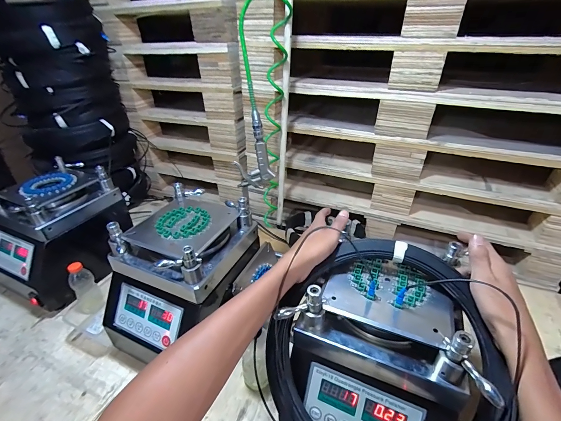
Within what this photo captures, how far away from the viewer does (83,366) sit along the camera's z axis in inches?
23.65

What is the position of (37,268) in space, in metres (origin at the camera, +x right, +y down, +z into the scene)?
(-0.580, 0.139, 0.672)

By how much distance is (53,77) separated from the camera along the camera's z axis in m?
0.863

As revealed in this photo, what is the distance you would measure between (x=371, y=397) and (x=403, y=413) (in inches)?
1.61

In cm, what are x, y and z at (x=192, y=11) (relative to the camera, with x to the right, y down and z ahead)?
(-27.2, -61.1, 86.6)

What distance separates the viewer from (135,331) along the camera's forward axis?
21.28 inches

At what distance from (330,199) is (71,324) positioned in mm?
816

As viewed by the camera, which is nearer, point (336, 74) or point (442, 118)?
point (442, 118)

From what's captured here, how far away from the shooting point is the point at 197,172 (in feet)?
3.850

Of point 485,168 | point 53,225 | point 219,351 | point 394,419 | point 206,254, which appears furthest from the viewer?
point 485,168

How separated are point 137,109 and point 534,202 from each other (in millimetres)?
1386

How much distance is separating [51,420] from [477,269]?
771 mm

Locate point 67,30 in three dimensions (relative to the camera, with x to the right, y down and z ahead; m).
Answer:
(-0.649, -0.548, 0.856)

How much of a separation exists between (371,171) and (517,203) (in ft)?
1.253

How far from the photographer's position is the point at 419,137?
781 mm

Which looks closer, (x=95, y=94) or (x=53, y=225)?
(x=53, y=225)

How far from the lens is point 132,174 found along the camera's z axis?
1.179m

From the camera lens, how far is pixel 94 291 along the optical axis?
0.719m

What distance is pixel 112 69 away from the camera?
106.2 centimetres

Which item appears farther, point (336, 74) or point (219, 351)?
point (336, 74)

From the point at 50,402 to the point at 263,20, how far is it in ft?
3.352

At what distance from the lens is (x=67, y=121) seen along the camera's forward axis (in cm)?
92.3

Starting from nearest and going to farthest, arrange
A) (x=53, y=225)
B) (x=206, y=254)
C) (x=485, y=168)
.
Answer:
(x=206, y=254) → (x=53, y=225) → (x=485, y=168)
